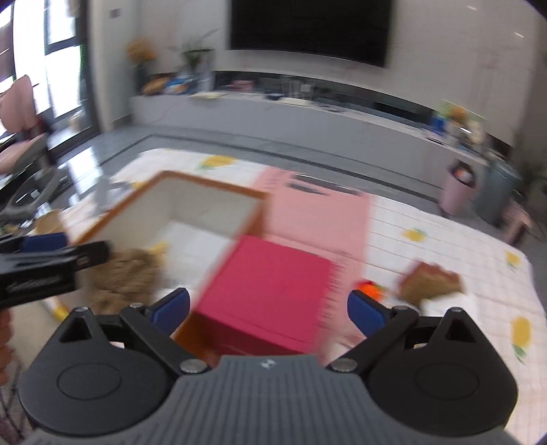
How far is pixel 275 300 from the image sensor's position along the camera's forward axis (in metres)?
0.26

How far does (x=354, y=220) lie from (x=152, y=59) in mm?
2417

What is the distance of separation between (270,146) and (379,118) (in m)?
0.81

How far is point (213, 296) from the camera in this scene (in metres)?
0.26

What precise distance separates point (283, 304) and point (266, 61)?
1885mm

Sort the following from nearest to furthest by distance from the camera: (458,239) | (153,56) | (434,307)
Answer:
(434,307)
(458,239)
(153,56)

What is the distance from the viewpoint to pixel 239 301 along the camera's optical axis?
10.10 inches

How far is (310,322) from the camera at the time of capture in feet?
0.79

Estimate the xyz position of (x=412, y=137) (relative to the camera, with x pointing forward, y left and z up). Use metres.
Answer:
(1.350, -0.900, 0.594)

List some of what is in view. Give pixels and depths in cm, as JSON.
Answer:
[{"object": "checked tablecloth", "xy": [444, 240], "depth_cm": 50.4}, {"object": "magenta box", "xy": [270, 291], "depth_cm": 26.8}, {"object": "brown plush toy", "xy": [127, 274], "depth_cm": 32.7}, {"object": "pale pink box", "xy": [318, 212], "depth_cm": 55.5}]

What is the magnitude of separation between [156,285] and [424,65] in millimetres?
1871

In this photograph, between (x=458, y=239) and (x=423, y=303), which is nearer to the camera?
(x=423, y=303)

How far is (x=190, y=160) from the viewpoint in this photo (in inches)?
28.58

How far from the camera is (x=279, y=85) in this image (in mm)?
1698

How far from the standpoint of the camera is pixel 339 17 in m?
1.15

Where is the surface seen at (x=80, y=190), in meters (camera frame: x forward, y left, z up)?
(1.366, 1.261, 0.280)

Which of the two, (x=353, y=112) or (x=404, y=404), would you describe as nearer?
(x=404, y=404)

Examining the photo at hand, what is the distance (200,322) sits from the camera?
0.835 feet
